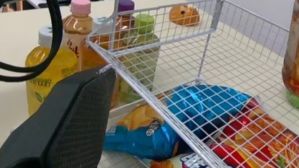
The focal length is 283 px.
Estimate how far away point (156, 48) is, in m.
0.424
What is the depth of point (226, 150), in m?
0.317
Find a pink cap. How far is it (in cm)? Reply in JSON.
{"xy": [80, 7], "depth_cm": 40.0}
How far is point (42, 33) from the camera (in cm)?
31.4
